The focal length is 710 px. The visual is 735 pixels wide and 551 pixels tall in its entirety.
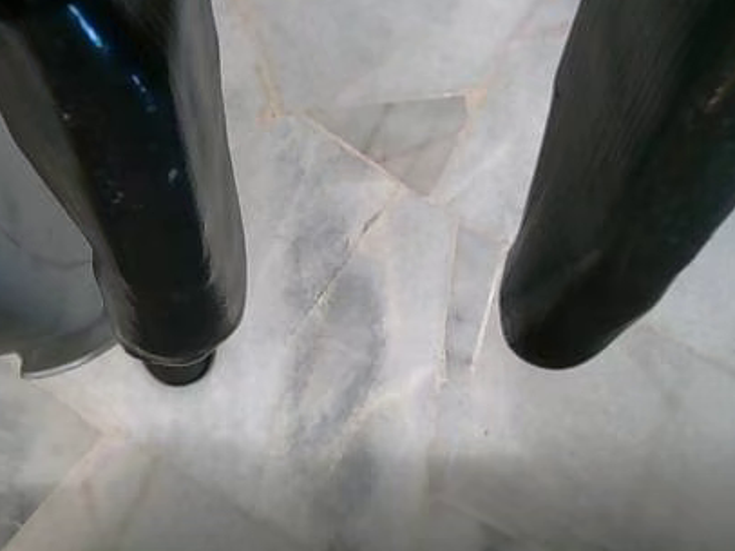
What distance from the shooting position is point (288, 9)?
65.2 centimetres

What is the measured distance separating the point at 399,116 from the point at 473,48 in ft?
0.308

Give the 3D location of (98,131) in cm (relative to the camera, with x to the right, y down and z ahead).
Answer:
(-2.1, -1.1, 5.5)

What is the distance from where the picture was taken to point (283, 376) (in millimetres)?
633

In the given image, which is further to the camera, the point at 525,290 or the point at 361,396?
the point at 361,396

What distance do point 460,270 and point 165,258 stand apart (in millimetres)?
605

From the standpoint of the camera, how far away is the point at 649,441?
0.688 meters

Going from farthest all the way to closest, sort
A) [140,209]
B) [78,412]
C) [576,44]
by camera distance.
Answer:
1. [78,412]
2. [576,44]
3. [140,209]

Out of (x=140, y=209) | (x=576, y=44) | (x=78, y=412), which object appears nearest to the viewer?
(x=140, y=209)

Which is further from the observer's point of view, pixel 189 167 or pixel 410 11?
pixel 410 11

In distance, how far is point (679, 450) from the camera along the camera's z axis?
2.276 ft

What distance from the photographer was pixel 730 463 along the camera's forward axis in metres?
0.703

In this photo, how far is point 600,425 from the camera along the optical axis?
0.680 metres

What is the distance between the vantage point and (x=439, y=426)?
65.3cm

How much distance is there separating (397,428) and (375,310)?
0.358 ft

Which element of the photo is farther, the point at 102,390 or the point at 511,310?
the point at 102,390

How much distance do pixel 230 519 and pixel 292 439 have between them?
0.090 meters

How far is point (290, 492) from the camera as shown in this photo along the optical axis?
2.059ft

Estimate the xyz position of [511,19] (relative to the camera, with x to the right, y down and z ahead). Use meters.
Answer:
(0.130, -0.232, 0.684)

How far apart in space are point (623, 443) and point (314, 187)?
14.88 inches

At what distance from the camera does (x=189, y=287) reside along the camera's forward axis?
74 millimetres

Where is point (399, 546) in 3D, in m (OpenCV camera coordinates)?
(0.029, 0.249, 0.640)

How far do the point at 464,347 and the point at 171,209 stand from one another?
611 mm
